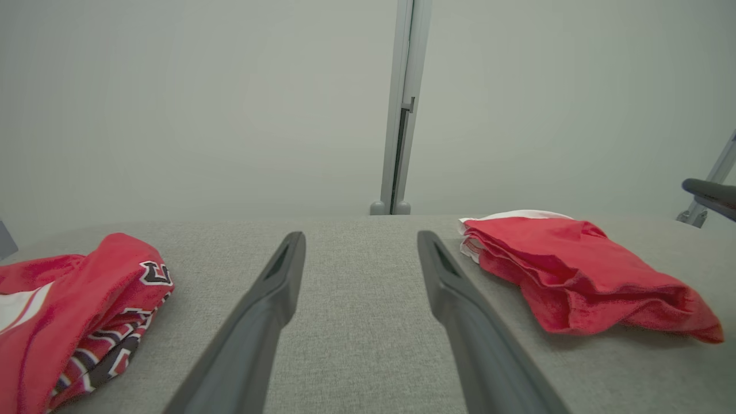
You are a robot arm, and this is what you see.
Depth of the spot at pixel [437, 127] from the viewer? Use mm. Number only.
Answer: 688
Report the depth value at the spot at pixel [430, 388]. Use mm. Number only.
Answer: 182
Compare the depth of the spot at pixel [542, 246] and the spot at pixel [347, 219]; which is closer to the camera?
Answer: spot at pixel [542, 246]
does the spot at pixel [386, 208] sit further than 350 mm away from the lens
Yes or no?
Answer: Yes.
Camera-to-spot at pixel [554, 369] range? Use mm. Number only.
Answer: 198
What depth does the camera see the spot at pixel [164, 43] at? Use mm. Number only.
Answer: 527
